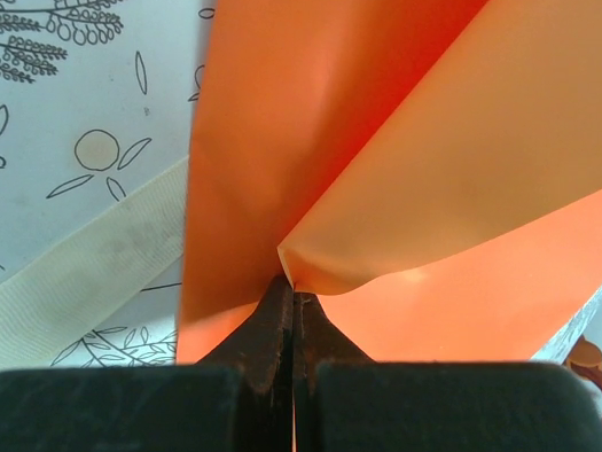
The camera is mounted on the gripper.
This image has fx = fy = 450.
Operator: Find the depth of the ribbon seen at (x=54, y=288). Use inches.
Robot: The depth is 4 inches.
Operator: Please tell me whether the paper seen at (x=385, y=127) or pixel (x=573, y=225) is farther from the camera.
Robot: Pixel (x=573, y=225) is more distant.
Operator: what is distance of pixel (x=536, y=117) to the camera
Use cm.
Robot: Roughly 13 centimeters from the viewpoint.
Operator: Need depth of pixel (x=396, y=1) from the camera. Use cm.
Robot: Depth: 12 centimeters.
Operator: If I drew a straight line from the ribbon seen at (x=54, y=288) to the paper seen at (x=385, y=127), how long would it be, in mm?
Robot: The distance is about 96 millimeters.
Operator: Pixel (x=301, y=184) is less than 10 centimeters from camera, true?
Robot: no
